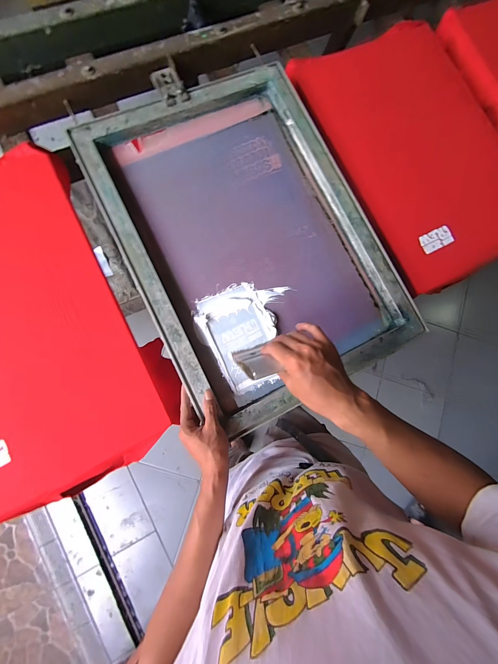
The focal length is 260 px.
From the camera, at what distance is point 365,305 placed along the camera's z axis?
1.840ft

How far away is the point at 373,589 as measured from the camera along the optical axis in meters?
0.191

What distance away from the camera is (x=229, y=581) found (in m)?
0.250

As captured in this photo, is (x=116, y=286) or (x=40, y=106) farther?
(x=116, y=286)

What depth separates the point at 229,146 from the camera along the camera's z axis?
574mm

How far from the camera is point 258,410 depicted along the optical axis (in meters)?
0.478

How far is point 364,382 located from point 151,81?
149.6cm

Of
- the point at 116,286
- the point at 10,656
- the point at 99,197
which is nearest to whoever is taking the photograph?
the point at 99,197

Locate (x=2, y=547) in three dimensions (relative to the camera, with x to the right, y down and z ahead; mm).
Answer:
(-1134, 992, 1210)

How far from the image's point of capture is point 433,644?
0.154m

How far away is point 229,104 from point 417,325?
619 millimetres

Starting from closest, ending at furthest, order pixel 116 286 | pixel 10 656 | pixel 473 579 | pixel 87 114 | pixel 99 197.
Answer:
pixel 473 579 < pixel 99 197 < pixel 87 114 < pixel 116 286 < pixel 10 656

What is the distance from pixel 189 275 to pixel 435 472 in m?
0.499

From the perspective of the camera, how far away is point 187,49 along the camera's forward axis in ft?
1.775

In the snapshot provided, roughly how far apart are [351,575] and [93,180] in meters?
0.680

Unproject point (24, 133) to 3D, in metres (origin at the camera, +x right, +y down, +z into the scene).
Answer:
(-0.478, -0.422, 0.559)

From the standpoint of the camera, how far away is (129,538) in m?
1.266

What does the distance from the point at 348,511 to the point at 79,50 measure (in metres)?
0.982

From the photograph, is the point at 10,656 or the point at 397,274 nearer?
the point at 397,274

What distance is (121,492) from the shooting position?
4.224ft

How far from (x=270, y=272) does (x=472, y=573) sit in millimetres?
476

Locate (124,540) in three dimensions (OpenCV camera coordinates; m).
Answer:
(-0.598, 1.001, 1.264)

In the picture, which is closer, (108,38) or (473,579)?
(473,579)
